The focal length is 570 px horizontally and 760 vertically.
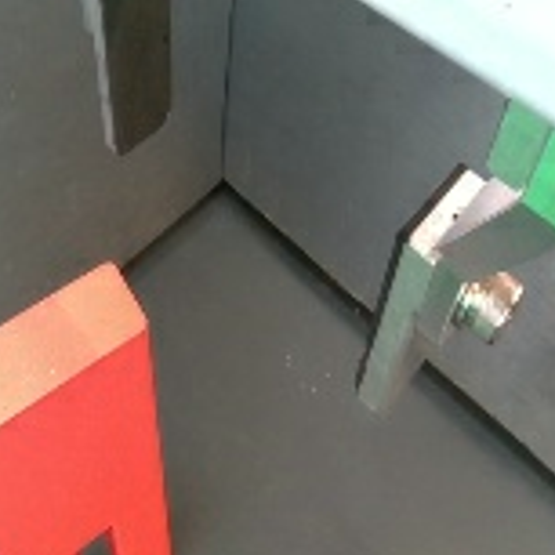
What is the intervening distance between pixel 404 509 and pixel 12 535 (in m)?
0.209

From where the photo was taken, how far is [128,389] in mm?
174

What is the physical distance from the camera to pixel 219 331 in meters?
0.358

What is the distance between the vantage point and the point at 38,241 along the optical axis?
1.096 ft

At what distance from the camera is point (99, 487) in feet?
0.620

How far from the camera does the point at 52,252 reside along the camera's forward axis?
0.339 metres

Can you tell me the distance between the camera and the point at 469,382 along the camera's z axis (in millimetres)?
339

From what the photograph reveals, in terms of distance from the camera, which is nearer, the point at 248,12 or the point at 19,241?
the point at 19,241

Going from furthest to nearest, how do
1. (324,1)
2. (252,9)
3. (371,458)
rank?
(252,9) → (324,1) → (371,458)

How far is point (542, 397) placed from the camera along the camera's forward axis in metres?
0.324

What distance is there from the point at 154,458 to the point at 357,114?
23.9 centimetres

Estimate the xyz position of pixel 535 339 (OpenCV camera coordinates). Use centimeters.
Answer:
(14.1, 2.6, 32.8)

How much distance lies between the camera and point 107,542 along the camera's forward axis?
0.278m

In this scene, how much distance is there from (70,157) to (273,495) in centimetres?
19.8

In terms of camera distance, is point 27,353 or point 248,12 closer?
point 27,353

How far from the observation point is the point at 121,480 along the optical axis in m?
0.196

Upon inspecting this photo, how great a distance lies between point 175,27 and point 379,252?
18.0cm

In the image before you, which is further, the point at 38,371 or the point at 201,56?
the point at 201,56

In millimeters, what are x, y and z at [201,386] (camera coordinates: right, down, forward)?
(-46, 49, 335)

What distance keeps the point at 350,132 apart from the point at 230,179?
9.1cm

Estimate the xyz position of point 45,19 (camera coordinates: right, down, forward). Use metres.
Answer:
(-0.140, -0.117, 0.340)

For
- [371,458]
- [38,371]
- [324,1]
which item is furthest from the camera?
[324,1]

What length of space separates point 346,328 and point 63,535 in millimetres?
220
